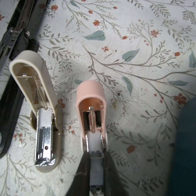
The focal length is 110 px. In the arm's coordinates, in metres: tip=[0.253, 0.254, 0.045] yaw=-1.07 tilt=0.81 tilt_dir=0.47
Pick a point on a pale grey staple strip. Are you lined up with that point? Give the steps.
Pale grey staple strip: at (96, 169)
Spot straight below the gripper: (95, 152)
Gap right in the picture ≈ -0.001 m
Gap up in the picture ≈ -0.003 m
Picture right, in the arm's axes = (cos(yaw), sin(yaw)) = (cos(-1.07), sin(-1.07)) = (0.480, -0.877)
Picture up, in the arm's axes = (-sin(yaw), cos(yaw)) = (0.877, 0.480)
Move = gap right × picture right + gap up × picture up = -0.001 × (0.480, -0.877) + (-0.003) × (0.877, 0.480) = (-0.003, -0.001) m
Goal = tip + move = (0.253, 0.254) + (-0.003, -0.001) = (0.250, 0.253) m
Distance to move = √((-0.003)² + (-0.001)²) = 0.003 m
Lined up (within 0.02 m)? 0.003 < 0.02, so yes
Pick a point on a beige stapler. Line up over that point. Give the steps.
Beige stapler: at (43, 105)
Spot straight below the gripper: (95, 152)
Gap right in the picture ≈ -0.055 m
Gap up in the picture ≈ 0.046 m
Picture right, in the arm's axes = (cos(yaw), sin(yaw)) = (cos(-1.07), sin(-1.07)) = (0.480, -0.877)
Picture up, in the arm's axes = (-sin(yaw), cos(yaw)) = (0.877, 0.480)
Move = gap right × picture right + gap up × picture up = -0.055 × (0.480, -0.877) + 0.046 × (0.877, 0.480) = (0.014, 0.070) m
Goal = tip + move = (0.253, 0.254) + (0.014, 0.070) = (0.267, 0.324) m
Distance to move = √(0.014² + 0.070²) = 0.071 m
Lined up to begin with (within 0.02 m)? 0.071 ≥ 0.02, so no
